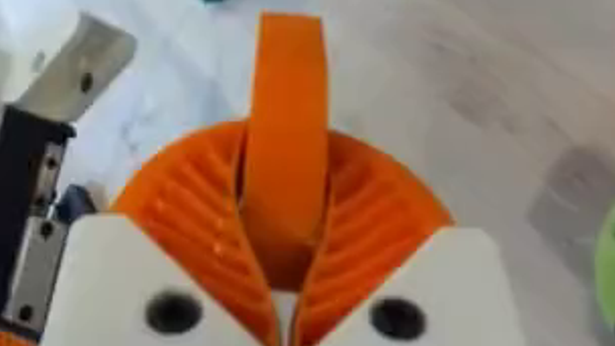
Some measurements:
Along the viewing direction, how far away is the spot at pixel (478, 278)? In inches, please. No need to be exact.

5 inches

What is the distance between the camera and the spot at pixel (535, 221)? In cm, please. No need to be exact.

34 centimetres

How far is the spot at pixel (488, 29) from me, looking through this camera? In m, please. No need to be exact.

0.38 metres

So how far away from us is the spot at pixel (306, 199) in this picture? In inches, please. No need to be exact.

6 inches

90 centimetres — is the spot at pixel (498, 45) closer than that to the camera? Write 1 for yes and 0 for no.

1

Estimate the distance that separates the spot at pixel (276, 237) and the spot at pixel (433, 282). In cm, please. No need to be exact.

3 centimetres

